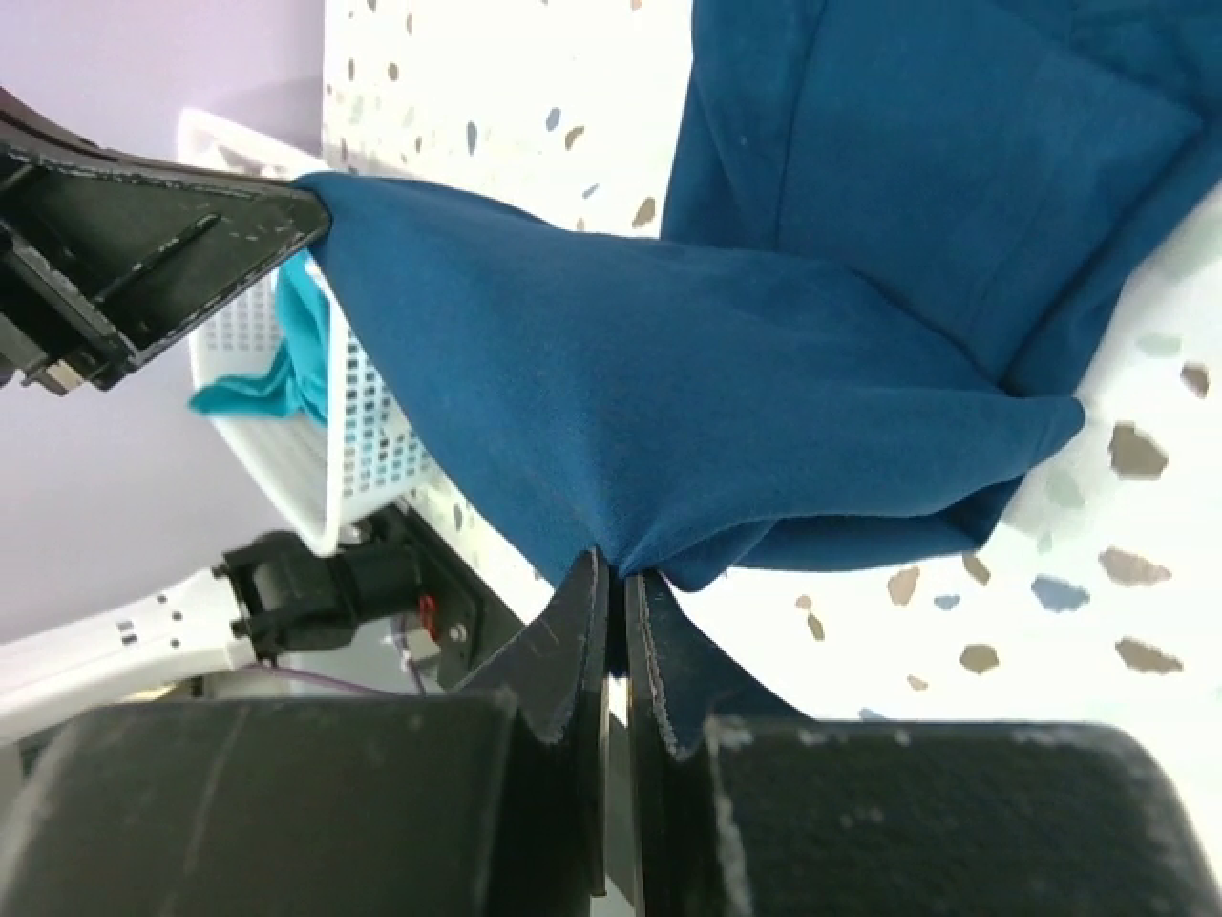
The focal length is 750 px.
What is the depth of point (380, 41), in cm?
56.3
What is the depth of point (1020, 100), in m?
0.24
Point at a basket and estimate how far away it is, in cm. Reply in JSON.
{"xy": [333, 476], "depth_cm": 48.7}
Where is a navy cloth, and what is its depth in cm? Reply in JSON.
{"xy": [778, 386], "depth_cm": 18.3}
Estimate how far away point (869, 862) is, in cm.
2.9
